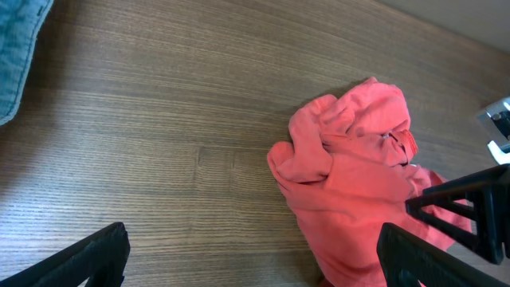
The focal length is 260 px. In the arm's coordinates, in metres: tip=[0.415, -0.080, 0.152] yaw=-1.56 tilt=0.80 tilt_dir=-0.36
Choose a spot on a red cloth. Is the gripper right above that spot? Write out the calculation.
Red cloth: at (347, 178)
Where the gripper would land: (192, 223)
Error right in the picture: about 0.130 m
Error up in the picture: about 0.043 m
Picture right, in the arm's axes = (cos(yaw), sin(yaw)) = (cos(-1.56), sin(-1.56)) = (0.011, -1.000)
Picture up, in the arm's axes = (-sin(yaw), cos(yaw)) = (1.000, 0.011)
Move = error right * picture right + error up * picture up = 0.130 * (0.011, -1.000) + 0.043 * (1.000, 0.011) = (0.044, -0.130) m
Target = tip + move = (0.415, -0.080) + (0.044, -0.130) = (0.459, -0.210) m
Distance to move = sqrt(0.044^2 + (-0.130)^2) = 0.137 m
Lined up (within 0.02 m)? 0.137 >= 0.02, so no
